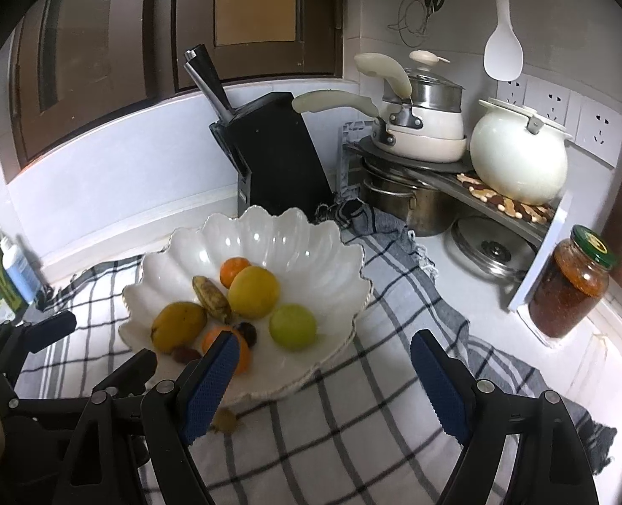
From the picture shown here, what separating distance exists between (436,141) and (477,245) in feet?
0.57

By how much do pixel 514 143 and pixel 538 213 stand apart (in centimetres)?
10.2

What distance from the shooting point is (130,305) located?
24.1 cm

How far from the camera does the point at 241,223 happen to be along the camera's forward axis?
37.3cm

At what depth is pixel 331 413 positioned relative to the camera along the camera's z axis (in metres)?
0.21

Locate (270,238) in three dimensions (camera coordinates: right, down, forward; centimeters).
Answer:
(-5.8, -2.0, 36.8)

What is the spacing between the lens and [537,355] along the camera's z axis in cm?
22.4

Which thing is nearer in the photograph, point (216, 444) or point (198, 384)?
point (198, 384)

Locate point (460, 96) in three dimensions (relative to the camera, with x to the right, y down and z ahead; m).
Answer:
(0.241, -0.261, 0.319)

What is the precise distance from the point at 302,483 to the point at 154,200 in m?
0.50

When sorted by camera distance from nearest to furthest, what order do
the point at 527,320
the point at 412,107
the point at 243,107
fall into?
the point at 527,320 → the point at 412,107 → the point at 243,107

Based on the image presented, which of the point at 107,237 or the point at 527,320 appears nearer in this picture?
the point at 527,320

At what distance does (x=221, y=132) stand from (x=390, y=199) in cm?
27.9

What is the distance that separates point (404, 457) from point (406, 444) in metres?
0.01

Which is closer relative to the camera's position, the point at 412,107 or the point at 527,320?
the point at 527,320

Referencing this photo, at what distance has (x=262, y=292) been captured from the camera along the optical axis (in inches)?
10.77

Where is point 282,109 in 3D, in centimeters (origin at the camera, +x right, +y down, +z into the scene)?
(-4.3, -20.4, 33.1)

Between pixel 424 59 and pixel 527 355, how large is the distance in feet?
1.54

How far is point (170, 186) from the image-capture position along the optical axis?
1.411 ft

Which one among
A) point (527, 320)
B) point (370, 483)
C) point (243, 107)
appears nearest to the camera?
point (370, 483)

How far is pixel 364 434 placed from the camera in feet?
0.62

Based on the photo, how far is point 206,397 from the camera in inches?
2.95

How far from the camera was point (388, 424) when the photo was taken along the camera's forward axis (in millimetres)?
196
